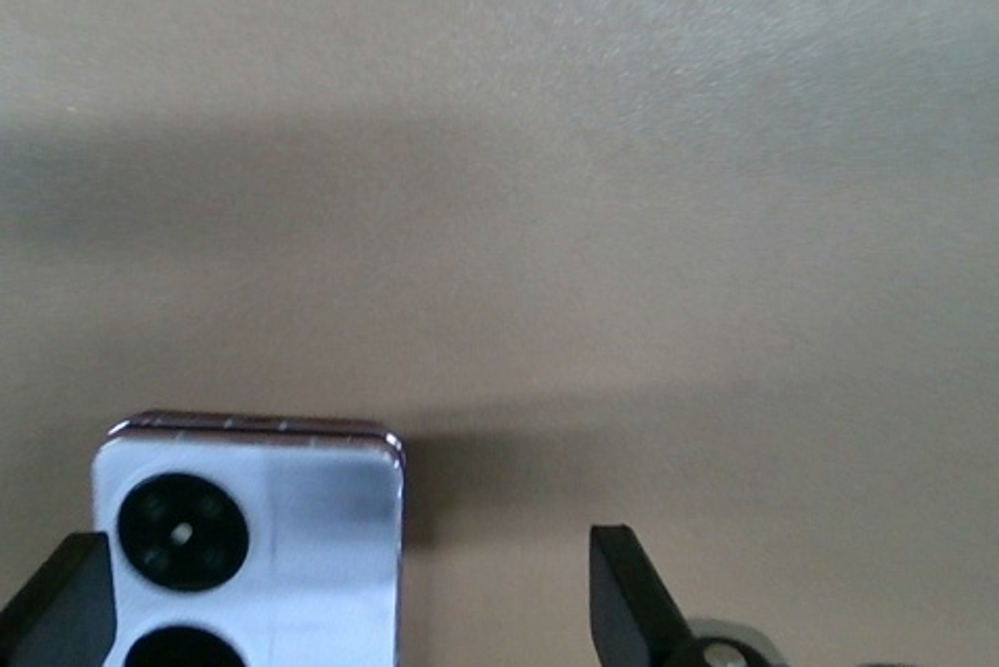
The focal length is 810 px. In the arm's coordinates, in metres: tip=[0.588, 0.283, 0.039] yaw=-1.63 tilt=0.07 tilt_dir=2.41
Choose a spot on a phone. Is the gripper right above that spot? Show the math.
Phone: at (249, 525)
Where the gripper would land: (363, 484)
Error right in the picture ≈ -0.027 m
Error up in the picture ≈ -0.011 m
Picture right, in the arm's axes = (cos(yaw), sin(yaw)) = (cos(-1.63), sin(-1.63)) = (-0.059, -0.998)
Picture up, in the arm's axes = (-sin(yaw), cos(yaw)) = (0.998, -0.059)
Move = error right * picture right + error up * picture up = -0.027 * (-0.059, -0.998) + (-0.011) * (0.998, -0.059) = (-0.009, 0.028) m
New position = tip + move = (0.588, 0.283) + (-0.009, 0.028) = (0.579, 0.311) m
Length of the move = sqrt((-0.009)^2 + 0.028^2) = 0.029 m
Lined up (within 0.02 m)? 0.029 >= 0.02, so no
